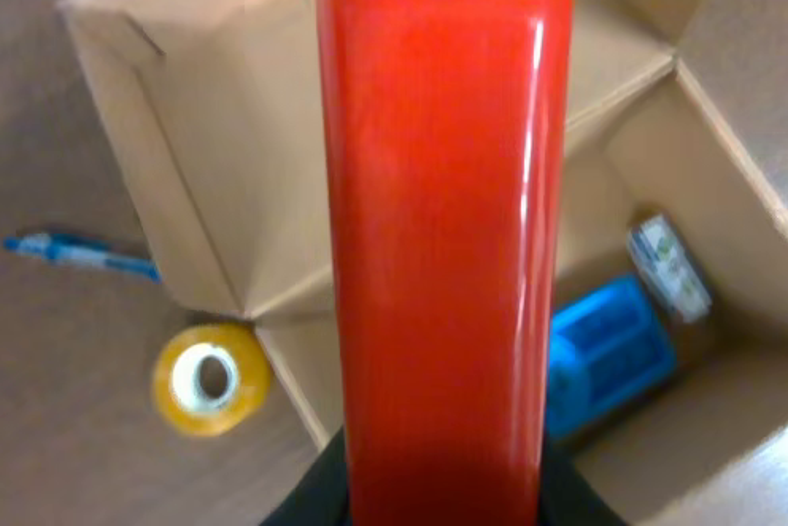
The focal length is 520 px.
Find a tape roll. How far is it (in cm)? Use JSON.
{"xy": [213, 369], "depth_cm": 28.3}
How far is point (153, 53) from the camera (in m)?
0.223
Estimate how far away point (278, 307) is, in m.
0.194
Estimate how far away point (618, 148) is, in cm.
27.9
